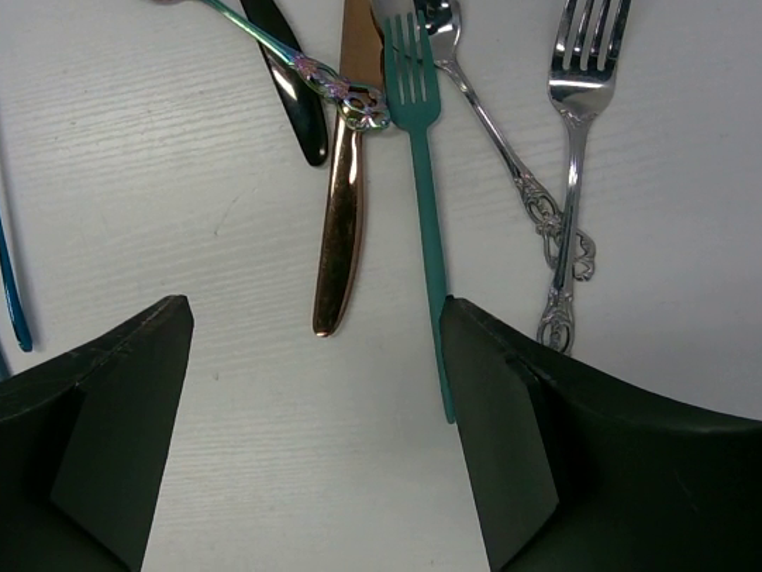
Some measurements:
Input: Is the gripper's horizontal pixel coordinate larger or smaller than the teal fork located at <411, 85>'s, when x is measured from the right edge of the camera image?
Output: larger
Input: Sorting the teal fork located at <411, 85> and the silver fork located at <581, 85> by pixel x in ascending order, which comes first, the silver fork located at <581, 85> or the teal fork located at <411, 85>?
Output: the teal fork
